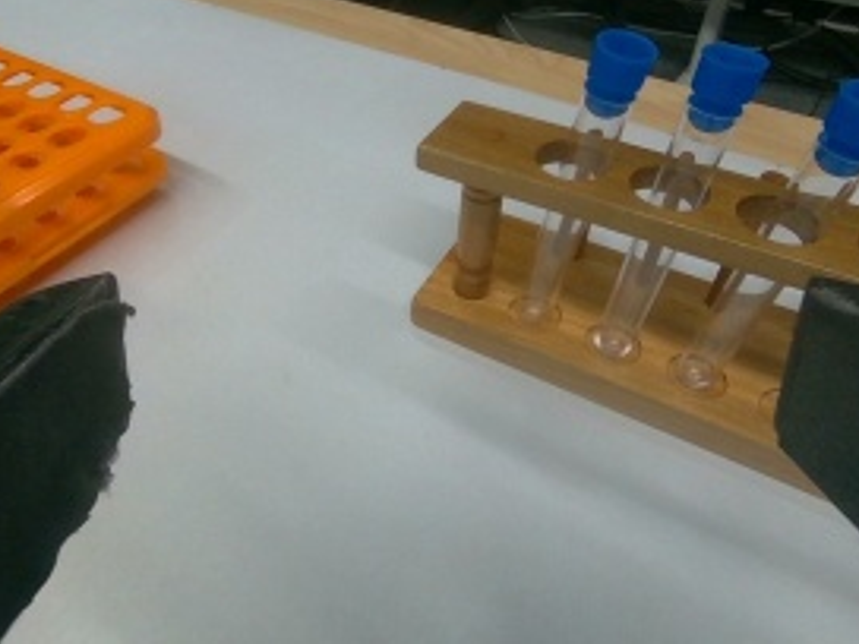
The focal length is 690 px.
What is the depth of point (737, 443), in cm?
22.3
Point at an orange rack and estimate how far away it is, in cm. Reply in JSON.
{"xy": [30, 159], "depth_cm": 29.1}
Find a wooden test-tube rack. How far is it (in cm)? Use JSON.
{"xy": [491, 146], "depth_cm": 21.7}
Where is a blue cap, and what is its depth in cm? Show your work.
Pixel: (620, 64)
Edge pixels: (603, 114), (630, 34)
Apparent span = √((630 − 603)² + (114 − 34)²) = 84 px
Actual span ≈ 2.2 cm
Depth = focal length × actual span / apparent span = 690 × 2.2 / 84 = 18.1 cm
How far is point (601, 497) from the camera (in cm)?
22.0
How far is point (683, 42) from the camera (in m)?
1.799
